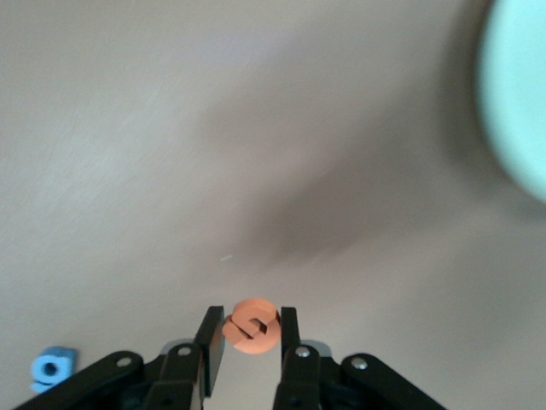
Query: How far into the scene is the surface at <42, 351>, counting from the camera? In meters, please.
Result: ~0.233 m
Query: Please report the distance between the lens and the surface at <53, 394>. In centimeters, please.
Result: ~9.5 cm
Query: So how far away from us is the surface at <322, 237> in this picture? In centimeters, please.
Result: ~23.0 cm
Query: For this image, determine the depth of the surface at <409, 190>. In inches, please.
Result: ~8.9 in
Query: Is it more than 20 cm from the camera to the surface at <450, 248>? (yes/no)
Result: yes
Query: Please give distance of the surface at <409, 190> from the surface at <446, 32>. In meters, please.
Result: ~0.100 m
